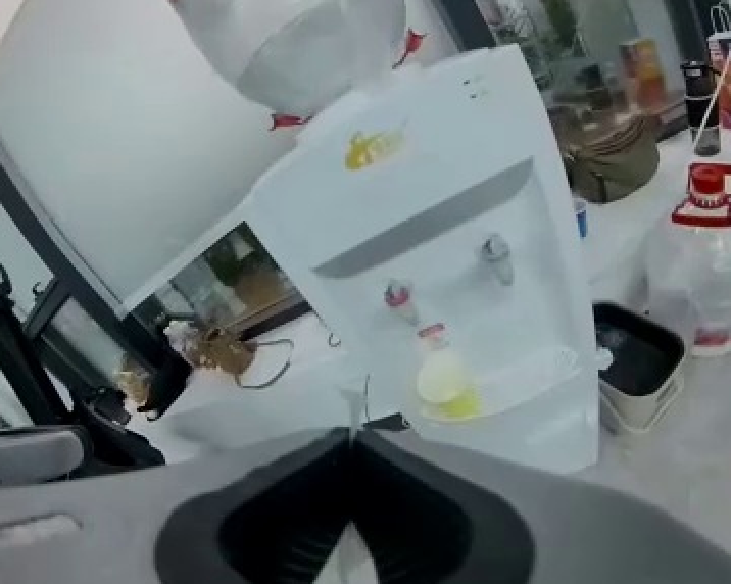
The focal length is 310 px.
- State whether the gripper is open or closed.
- The gripper looks closed, with its dark fingertips meeting in the middle.
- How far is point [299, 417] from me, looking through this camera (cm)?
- approx. 97.3 cm
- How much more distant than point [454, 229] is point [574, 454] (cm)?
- approx. 23.1 cm
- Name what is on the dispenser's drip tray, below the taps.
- A pale yellow cup-like item
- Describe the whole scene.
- A white water dispenser with a large clear bottle on top stands in a bright room near windows, seen at a tilt. A pale yellow item sits on its drip tray, and a black-lined bin and a clear jug with a red cap are to its right. Bags and other items rest on the white surfaces by the windows.
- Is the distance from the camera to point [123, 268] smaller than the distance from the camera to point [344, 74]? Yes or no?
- no
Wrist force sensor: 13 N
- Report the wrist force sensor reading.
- The wrist force sensor reads 13 N.
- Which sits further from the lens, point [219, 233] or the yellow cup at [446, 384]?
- point [219, 233]
